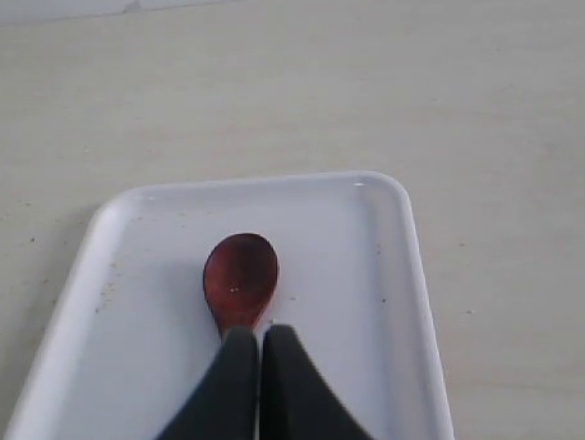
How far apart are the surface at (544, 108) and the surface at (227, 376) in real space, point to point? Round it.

0.40 meters

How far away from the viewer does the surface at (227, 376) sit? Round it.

0.09 meters

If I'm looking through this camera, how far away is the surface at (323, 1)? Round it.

0.62 meters

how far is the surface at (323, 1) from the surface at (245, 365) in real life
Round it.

0.58 meters

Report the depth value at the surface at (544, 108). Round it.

0.44 meters

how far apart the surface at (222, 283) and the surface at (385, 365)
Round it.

0.09 meters

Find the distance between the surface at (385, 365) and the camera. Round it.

0.30 meters

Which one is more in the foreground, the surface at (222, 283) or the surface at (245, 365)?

the surface at (245, 365)

